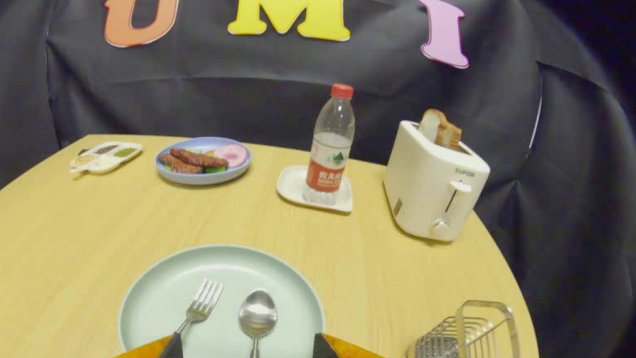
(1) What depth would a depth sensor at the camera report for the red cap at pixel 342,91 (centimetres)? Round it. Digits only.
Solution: 37
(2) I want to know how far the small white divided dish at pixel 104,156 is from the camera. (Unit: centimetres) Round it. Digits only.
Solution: 47
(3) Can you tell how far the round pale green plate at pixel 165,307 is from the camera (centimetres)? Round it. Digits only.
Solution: 20
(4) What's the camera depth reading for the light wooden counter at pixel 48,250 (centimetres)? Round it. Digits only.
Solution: 22
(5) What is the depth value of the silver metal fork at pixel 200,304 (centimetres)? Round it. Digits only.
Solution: 22
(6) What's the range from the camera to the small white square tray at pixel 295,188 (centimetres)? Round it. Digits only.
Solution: 50
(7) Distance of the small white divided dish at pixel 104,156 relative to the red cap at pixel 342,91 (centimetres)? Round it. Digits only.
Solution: 53
